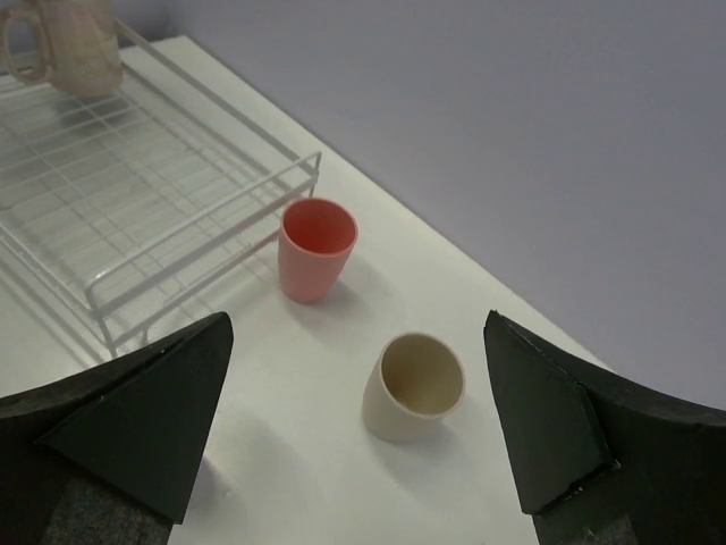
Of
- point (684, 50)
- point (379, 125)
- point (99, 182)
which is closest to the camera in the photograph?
point (684, 50)

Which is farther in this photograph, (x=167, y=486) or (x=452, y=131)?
(x=452, y=131)

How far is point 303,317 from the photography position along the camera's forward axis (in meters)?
0.497

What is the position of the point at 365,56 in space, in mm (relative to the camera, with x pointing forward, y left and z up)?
(559, 8, 269)

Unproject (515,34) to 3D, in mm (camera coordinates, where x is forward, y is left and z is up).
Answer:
(437, -142, 233)

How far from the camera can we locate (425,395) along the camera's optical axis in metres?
0.422

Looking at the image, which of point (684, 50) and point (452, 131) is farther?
point (452, 131)

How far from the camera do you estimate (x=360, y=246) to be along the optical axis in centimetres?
58.1

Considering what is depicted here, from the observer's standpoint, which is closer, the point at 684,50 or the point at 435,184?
the point at 684,50

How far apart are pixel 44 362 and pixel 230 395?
166 mm

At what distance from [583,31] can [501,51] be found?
0.262ft

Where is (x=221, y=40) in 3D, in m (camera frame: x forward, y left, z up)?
(0.712, 0.242, 0.370)

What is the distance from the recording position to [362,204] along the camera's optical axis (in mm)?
628

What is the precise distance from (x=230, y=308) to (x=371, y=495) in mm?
236

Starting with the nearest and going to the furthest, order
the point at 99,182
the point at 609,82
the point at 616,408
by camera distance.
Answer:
1. the point at 616,408
2. the point at 609,82
3. the point at 99,182

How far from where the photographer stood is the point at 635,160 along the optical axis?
42.8 centimetres

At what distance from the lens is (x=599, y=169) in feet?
1.489

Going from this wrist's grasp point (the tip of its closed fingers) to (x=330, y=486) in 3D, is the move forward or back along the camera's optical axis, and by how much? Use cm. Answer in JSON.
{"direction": "forward", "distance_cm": 25.1}

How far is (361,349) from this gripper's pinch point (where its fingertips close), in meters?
0.350

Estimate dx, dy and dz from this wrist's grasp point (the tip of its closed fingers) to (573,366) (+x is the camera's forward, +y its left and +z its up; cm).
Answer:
(-5.3, -4.9, -0.2)

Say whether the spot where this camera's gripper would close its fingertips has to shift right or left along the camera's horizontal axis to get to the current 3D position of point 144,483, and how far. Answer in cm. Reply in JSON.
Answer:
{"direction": "left", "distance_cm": 4.3}

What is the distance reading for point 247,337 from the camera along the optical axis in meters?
0.465

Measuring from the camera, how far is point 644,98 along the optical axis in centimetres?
39.7

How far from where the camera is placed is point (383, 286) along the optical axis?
1.811 feet

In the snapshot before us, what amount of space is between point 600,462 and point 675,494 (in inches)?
0.61

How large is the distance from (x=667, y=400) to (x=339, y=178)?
0.598 m

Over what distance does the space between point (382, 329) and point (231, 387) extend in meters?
0.176
